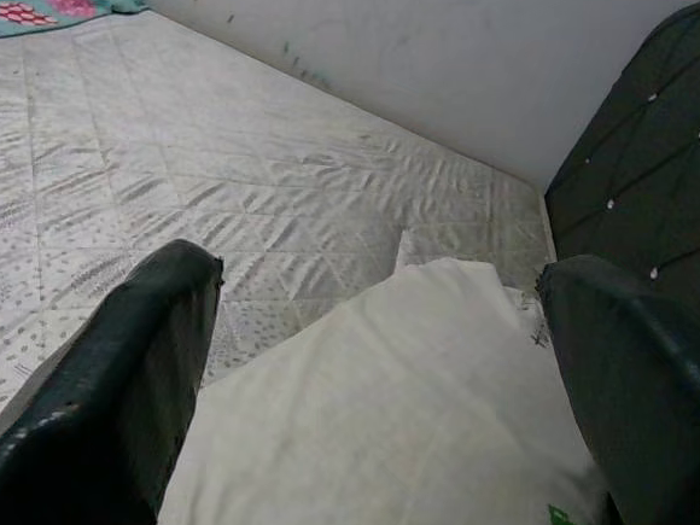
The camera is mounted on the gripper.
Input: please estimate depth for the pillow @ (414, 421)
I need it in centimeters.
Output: 37.1
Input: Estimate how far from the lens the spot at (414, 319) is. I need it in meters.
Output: 0.497
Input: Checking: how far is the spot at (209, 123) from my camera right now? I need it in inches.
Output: 39.0
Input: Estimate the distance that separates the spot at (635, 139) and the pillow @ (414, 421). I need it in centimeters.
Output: 84.2
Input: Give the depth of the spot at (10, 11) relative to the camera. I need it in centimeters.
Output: 107.5
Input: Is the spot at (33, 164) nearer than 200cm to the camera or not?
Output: Yes
